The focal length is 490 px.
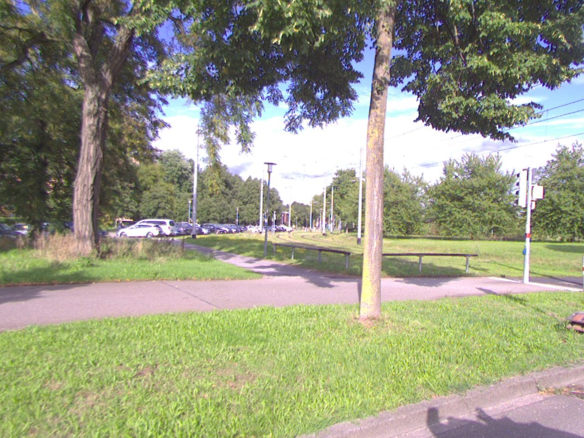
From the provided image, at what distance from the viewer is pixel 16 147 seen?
58.8ft

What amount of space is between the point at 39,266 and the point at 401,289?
8.35 m

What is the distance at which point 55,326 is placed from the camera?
6512mm

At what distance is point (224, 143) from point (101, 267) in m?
4.41

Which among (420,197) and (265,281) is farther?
(420,197)

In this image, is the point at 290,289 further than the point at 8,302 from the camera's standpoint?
Yes

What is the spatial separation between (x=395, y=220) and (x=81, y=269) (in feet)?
150

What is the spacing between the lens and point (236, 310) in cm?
781

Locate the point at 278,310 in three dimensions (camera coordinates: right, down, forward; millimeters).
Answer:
(-213, 1384, 7725)

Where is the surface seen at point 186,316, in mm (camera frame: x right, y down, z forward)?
(-1543, 1392, 7367)

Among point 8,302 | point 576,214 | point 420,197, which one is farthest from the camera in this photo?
point 420,197

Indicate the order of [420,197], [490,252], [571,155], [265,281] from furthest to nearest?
1. [420,197]
2. [571,155]
3. [490,252]
4. [265,281]

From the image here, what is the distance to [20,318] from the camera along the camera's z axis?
7.22 meters

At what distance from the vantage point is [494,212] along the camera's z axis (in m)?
51.2

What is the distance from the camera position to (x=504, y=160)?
52.7m

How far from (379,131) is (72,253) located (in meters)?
10.9

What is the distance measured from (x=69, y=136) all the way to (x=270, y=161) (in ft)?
26.8

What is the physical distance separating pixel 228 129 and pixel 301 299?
6512 mm

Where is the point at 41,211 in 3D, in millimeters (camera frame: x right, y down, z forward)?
(-9998, -277, 20439)

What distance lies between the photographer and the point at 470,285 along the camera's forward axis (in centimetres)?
1299

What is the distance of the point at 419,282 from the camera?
528 inches

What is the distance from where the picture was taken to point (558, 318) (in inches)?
308

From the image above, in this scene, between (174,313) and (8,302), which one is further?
(8,302)
